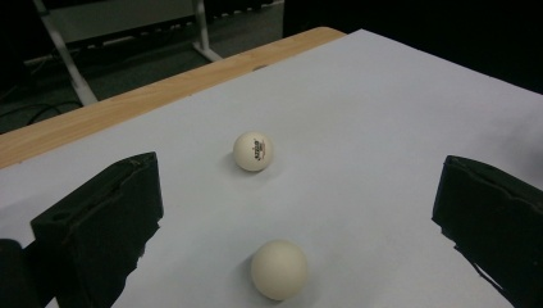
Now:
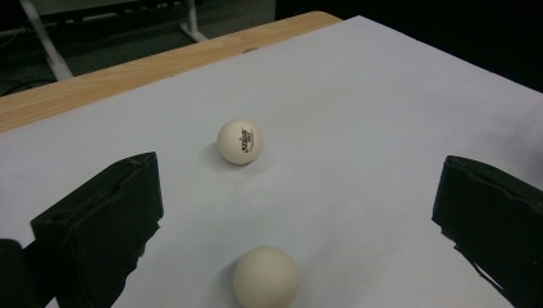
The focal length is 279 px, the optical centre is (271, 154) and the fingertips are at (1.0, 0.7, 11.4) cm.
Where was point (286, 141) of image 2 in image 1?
[295, 150]
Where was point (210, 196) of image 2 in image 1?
[227, 200]
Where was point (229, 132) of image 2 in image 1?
[243, 143]
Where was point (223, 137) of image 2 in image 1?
[238, 148]
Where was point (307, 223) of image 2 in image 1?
[317, 223]
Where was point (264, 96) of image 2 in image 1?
[274, 110]
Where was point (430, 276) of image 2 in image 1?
[435, 275]
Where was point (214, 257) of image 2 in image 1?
[232, 253]
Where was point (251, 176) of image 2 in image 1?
[264, 182]
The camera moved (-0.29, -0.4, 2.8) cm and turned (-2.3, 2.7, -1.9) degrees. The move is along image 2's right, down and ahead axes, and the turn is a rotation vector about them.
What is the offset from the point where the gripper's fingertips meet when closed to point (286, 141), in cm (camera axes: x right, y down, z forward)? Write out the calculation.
Match in image 1: (295, 150)
Lens distortion: small
With the camera's turn undone = (295, 150) rotated by (2.3, -2.7, 1.9) degrees = (282, 139)
Parallax in x = 282 − 286 = -4 px, too small to triangulate
Depth ≈ 28.5 cm
Right of the camera = (x − centre x) × depth ÷ focal length = (286 − 271) × 28.5 ÷ 279 = 1.5 cm
Down from the camera = (y − centre y) × depth ÷ focal length = (141 − 154) × 28.5 ÷ 279 = -1.3 cm
Offset = (right, down, depth) − fingertips = (1.5, -1.3, 28.5) − (1.0, 0.7, 11.4) = (0.5, -2.0, 17.1) cm
Would the fingertips close on that exact spot? no
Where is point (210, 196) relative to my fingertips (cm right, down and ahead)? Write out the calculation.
Match in image 1: (227, 200)
Lens distortion: small
With the camera's turn undone = (227, 200) rotated by (2.3, -2.7, 1.9) degrees = (212, 187)
Parallax in y = 187 − 196 = -9 px, too small to triangulate
Depth ≈ 23.2 cm
Right of the camera = (x − centre x) × depth ÷ focal length = (210 − 271) × 23.2 ÷ 279 = -5.1 cm
Down from the camera = (y − centre y) × depth ÷ focal length = (196 − 154) × 23.2 ÷ 279 = 3.5 cm
Offset = (right, down, depth) − fingertips = (-5.1, 3.5, 23.2) − (1.0, 0.7, 11.4) = (-6.1, 2.8, 11.8) cm
Would the fingertips close on that exact spot? no
